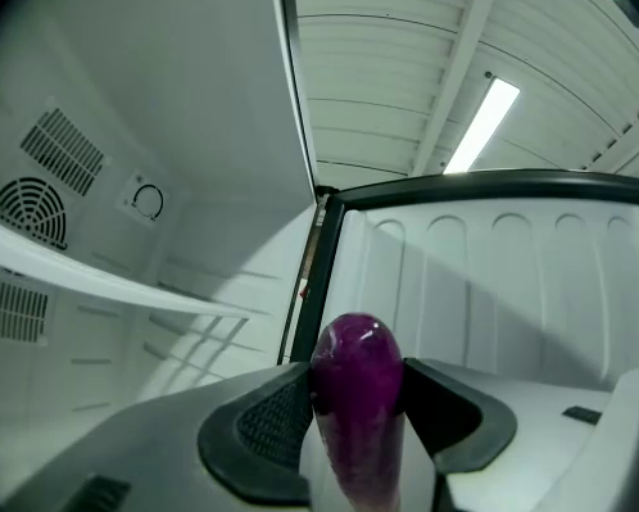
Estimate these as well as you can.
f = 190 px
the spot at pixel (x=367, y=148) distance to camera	190.2 cm
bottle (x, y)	No bottle in view
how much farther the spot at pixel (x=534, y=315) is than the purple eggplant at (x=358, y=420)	2.1 cm
